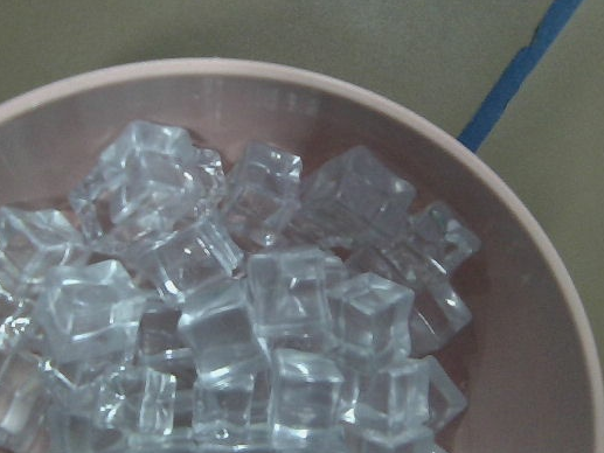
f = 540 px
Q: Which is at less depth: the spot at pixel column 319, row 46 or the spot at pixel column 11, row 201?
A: the spot at pixel column 11, row 201
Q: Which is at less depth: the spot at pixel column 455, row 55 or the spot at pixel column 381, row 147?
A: the spot at pixel column 381, row 147
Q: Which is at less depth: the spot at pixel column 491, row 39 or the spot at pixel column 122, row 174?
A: the spot at pixel column 122, row 174
